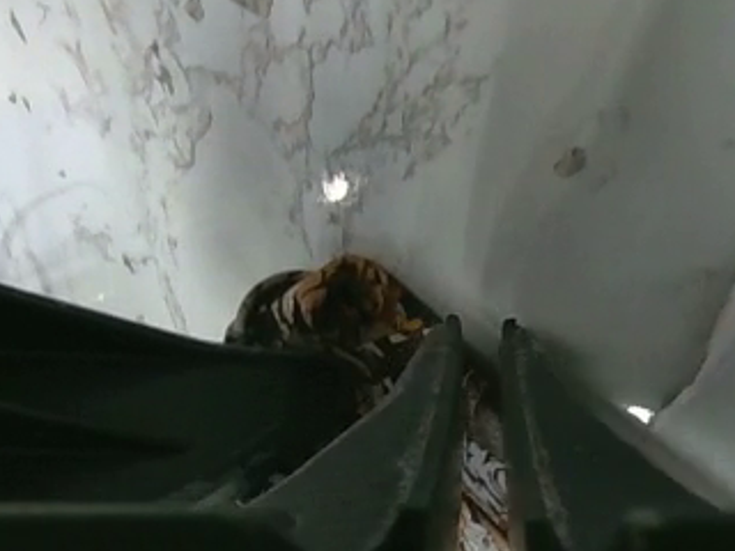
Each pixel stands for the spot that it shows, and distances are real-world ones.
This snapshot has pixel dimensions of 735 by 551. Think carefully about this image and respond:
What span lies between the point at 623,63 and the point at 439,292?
0.217 ft

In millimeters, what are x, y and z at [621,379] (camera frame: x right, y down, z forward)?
(39, 16, 135)

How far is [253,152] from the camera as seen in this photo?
202 mm

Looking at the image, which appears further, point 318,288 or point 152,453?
point 318,288

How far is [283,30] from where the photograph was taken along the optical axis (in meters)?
0.171

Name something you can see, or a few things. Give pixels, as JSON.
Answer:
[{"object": "tie", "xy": [331, 299]}]

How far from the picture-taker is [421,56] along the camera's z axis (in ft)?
0.465

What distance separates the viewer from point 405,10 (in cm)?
14.0

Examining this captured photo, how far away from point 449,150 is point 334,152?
0.035m

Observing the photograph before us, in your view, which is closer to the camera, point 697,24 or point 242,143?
point 697,24

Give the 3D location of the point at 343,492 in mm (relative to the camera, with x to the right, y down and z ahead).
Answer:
(-2, 20, 84)

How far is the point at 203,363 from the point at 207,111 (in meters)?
0.063

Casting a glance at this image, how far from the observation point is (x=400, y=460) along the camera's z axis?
3.63 inches

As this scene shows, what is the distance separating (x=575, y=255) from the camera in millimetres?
132

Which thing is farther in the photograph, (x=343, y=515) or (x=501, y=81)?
(x=501, y=81)

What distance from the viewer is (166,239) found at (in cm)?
26.9

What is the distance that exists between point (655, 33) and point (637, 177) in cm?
2.0

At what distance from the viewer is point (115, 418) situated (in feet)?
0.555
